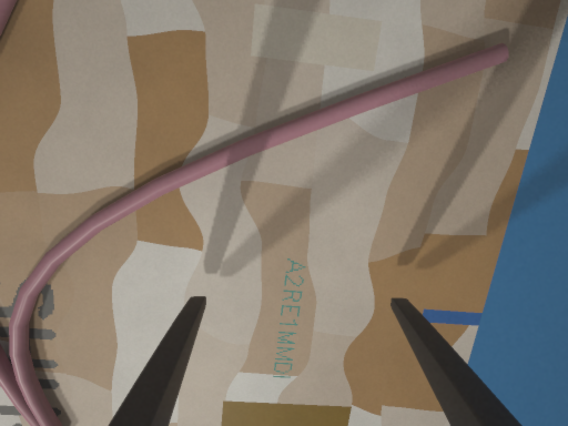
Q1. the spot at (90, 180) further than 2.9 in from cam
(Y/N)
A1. Y

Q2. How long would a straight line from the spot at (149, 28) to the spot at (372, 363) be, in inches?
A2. about 6.3 in

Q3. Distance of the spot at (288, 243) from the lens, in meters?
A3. about 0.149 m

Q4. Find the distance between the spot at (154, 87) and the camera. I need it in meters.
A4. about 0.130 m

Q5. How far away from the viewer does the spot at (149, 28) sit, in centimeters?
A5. about 12.5 cm

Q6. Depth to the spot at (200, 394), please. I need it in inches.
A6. about 6.6 in

